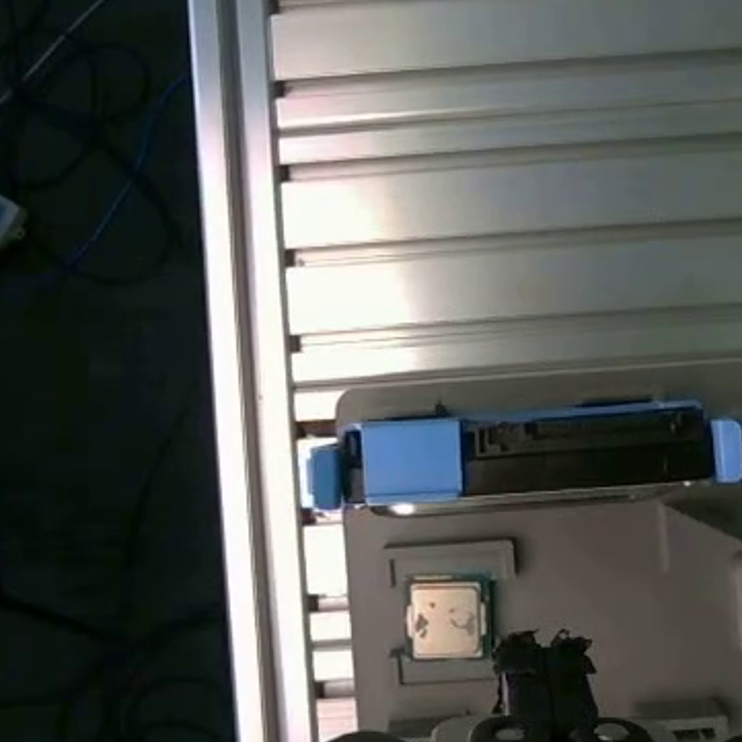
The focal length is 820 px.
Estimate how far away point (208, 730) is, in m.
1.17
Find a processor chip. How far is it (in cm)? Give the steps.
Pixel: (449, 609)
Edge pixels: (407, 618), (486, 618)
Span in the image = 486 − 407 = 79 px
Real span ≈ 3.3 cm
Distance = focal length × real span ÷ span in the image = 820 × 3.3 ÷ 79 = 34.3 cm
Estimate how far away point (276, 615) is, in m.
0.37
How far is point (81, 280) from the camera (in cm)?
116.7
